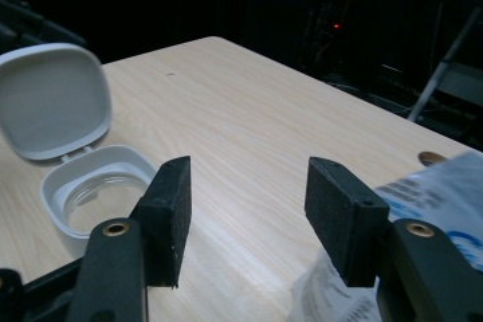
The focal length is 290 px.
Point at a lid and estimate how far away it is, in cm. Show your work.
Position in the image: (42, 83)
Endpoints: (30, 48), (65, 153)
Size in the image = √((65 - 30)² + (153 - 48)²) = 111 px
Physical size ≈ 7.6 cm
Distance = focal length · physical size / size in the image = 290 · 7.6 / 111 = 19.9 cm
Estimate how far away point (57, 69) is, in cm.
19.1
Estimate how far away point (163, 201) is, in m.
0.070
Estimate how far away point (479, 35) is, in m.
1.257
